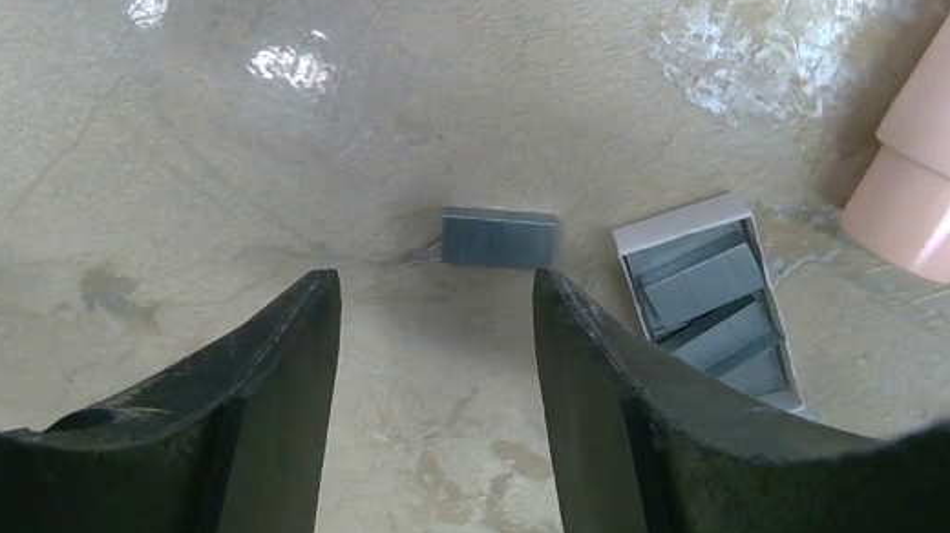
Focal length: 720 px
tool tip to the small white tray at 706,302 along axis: 0.005 metres
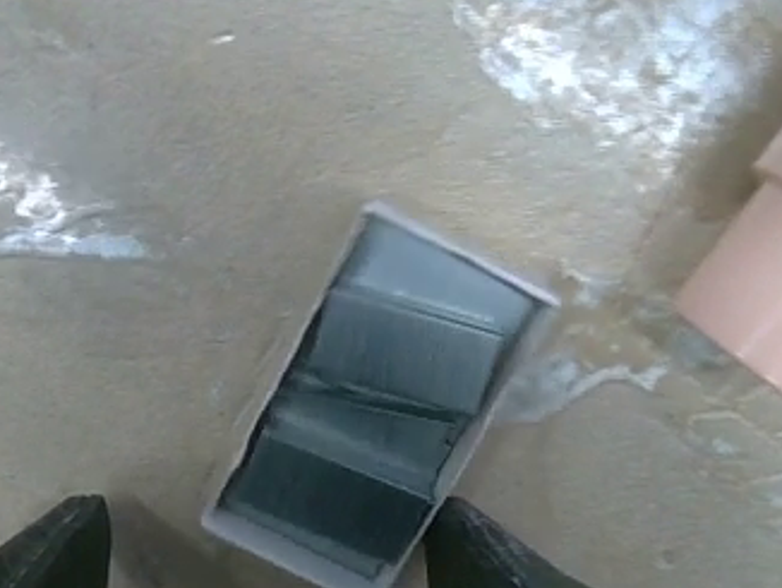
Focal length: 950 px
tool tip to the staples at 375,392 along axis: 0.013 metres
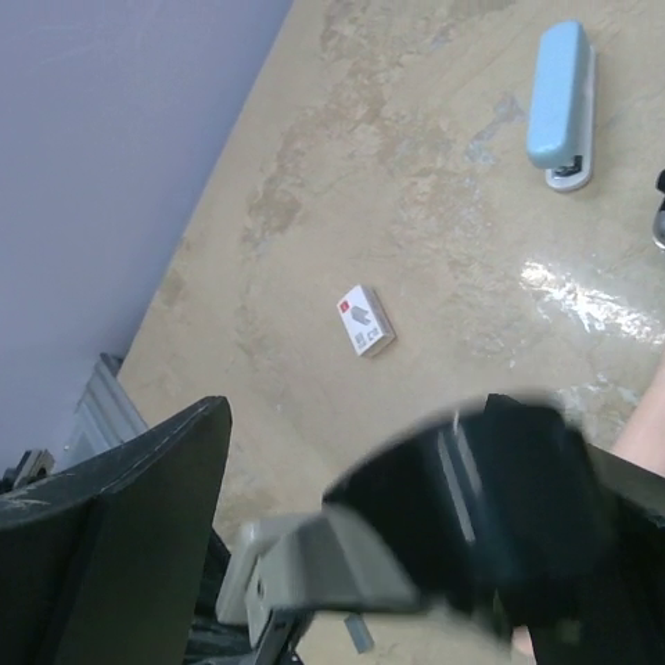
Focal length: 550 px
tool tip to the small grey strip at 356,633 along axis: 0.009 metres
